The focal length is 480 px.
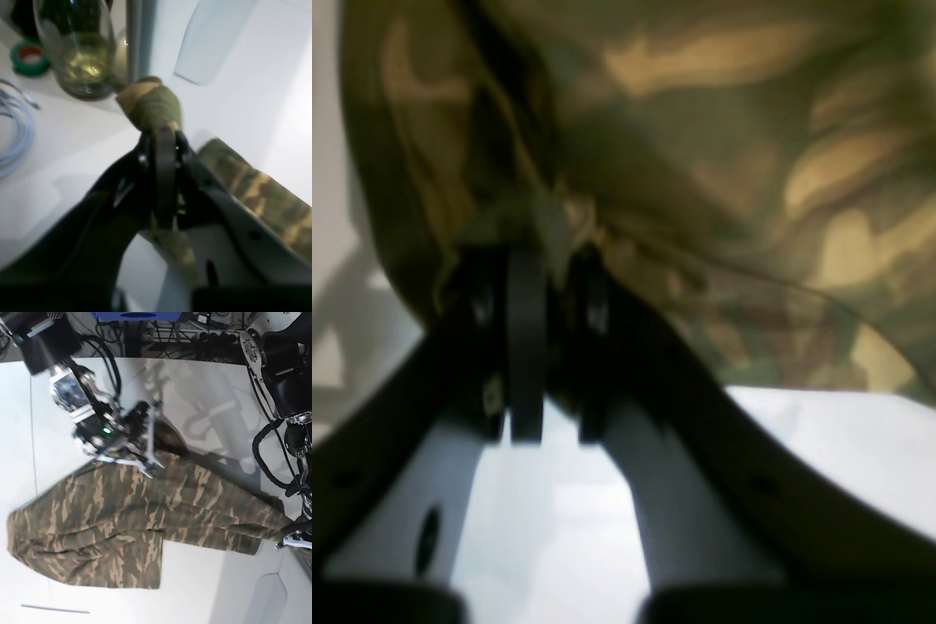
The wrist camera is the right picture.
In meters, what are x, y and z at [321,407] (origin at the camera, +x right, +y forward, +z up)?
(-0.091, 0.131, -0.029)

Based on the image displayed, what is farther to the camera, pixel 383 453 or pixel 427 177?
pixel 427 177

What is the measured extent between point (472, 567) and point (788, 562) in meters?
0.141

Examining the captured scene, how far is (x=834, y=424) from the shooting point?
0.149 m

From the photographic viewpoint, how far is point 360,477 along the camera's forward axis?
53mm

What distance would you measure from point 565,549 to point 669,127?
0.437ft

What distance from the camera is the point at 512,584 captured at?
0.161 metres

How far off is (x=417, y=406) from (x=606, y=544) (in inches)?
4.41

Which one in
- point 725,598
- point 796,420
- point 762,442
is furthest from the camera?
point 796,420

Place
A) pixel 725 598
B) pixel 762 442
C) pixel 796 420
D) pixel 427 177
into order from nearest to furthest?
pixel 725 598 < pixel 762 442 < pixel 427 177 < pixel 796 420

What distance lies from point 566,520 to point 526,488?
17 millimetres

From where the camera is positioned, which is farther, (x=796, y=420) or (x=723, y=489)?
(x=796, y=420)

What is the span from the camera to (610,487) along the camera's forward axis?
0.148 metres

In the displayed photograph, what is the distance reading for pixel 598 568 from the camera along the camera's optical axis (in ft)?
0.527

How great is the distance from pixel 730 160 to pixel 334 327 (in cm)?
11.5

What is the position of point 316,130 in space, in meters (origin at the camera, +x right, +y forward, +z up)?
(-0.075, 0.106, 0.045)

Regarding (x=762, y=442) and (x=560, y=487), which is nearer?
(x=762, y=442)

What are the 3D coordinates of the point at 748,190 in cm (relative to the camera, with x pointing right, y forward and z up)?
(3.0, 12.4, 3.0)

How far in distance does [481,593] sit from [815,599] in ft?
0.512

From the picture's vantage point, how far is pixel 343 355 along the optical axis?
0.415ft

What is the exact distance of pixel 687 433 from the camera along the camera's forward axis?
0.067 meters

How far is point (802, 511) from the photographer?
57mm

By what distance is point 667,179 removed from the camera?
11.6 centimetres
